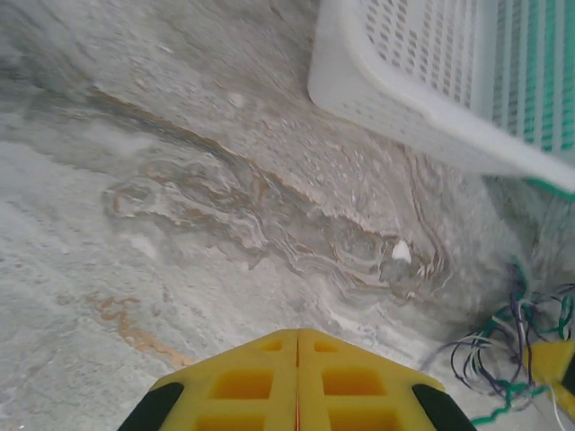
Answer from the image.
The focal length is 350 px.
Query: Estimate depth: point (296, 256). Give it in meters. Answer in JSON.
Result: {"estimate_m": 0.251}
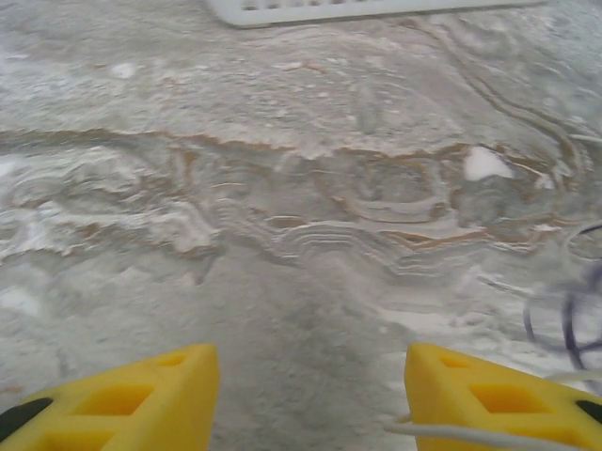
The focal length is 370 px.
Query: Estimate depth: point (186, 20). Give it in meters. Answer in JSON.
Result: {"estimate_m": 0.194}
